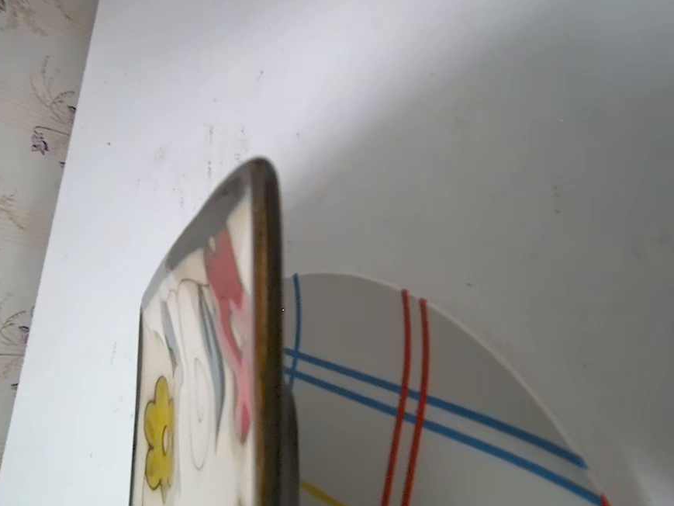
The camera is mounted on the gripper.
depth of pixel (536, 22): 0.196m.
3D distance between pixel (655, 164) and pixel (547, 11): 0.065m.
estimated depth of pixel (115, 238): 0.386m.
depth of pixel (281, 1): 0.298m.
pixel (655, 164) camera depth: 0.163m.
